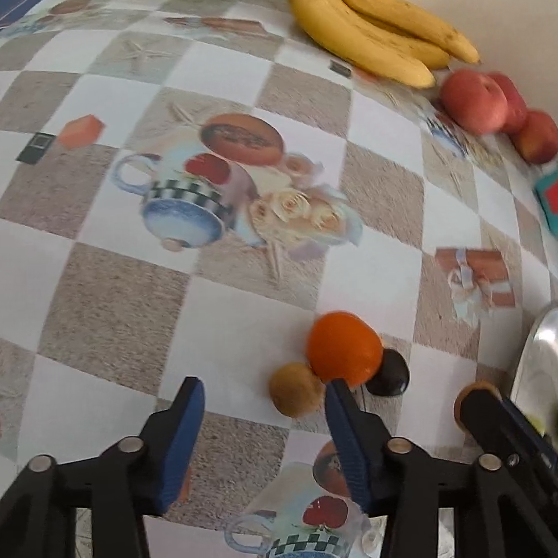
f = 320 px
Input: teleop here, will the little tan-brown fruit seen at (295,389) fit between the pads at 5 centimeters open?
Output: Yes.
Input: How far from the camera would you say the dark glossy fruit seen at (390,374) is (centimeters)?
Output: 14.3 centimeters.
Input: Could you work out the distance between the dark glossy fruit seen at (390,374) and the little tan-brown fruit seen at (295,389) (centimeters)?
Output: 5.1 centimeters.
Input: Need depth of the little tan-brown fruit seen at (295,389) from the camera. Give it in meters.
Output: 0.130 meters.
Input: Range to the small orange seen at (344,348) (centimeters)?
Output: 12.9 centimeters.
